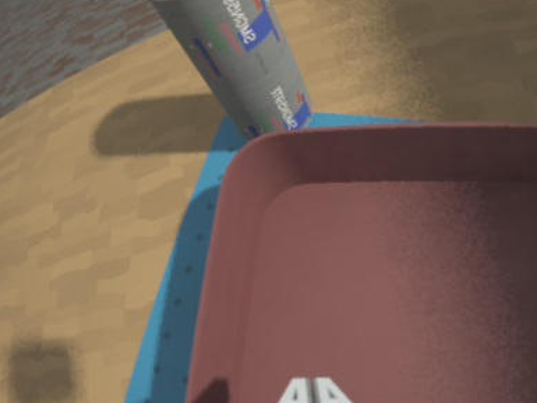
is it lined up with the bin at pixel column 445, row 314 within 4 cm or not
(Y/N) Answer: N.
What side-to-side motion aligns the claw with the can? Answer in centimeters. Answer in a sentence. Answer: That's 3.2 cm left.
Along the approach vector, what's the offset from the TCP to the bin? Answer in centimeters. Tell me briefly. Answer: Approximately 7.1 cm.
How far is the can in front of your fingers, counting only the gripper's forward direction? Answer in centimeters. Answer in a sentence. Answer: It's 8.8 cm.
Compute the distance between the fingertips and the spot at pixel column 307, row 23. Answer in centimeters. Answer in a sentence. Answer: I estimate 29.1 cm.
